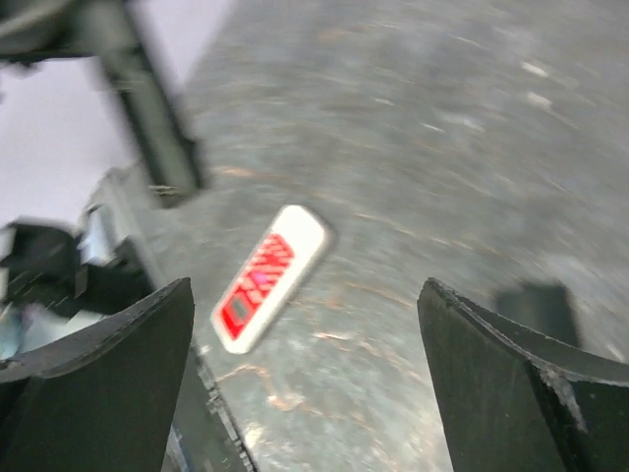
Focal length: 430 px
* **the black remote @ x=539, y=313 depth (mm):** 232
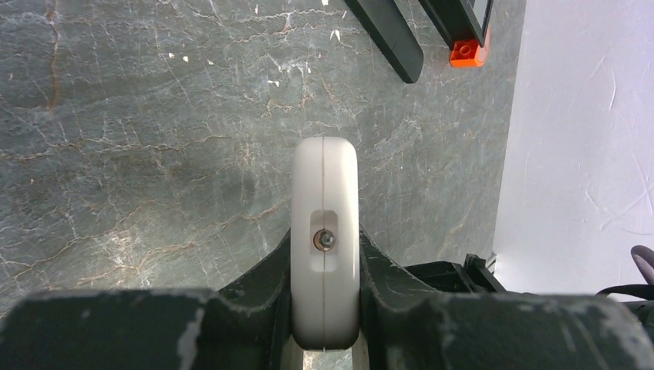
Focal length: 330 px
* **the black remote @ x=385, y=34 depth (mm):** 280
